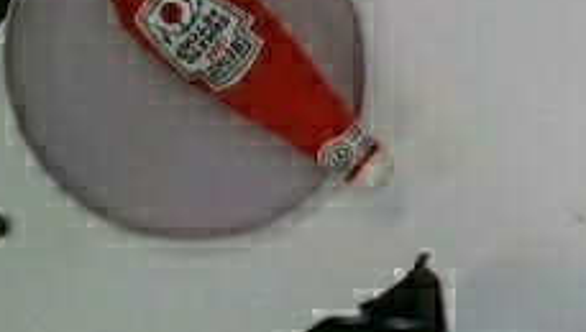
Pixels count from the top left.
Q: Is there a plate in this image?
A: yes
